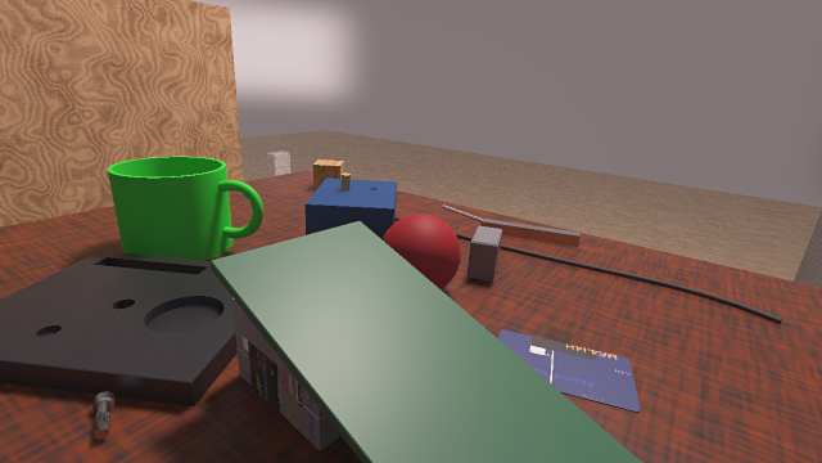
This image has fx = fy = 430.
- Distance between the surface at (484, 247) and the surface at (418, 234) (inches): 3.2 inches
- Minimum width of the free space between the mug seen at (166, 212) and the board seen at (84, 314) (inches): 0.4 inches
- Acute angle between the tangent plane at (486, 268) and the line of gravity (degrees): 0 deg
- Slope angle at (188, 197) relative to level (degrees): 90 deg
